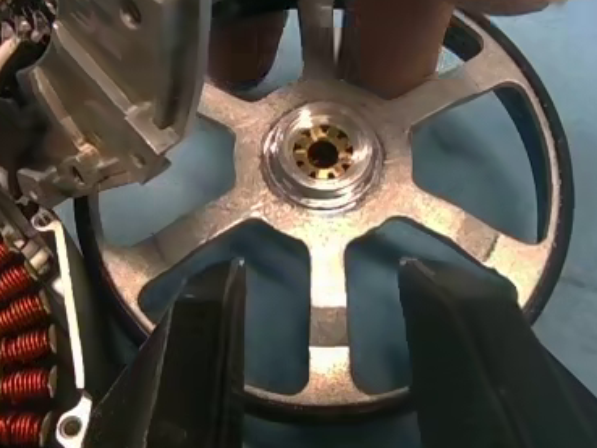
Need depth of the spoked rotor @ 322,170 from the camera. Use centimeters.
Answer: The camera is 11.4 cm from the spoked rotor @ 322,170.
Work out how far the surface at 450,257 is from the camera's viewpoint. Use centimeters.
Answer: Maybe 12.7 cm.
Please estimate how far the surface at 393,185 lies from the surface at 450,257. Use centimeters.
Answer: 2.3 cm or so.
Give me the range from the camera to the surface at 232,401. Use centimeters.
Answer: Around 7.1 cm.
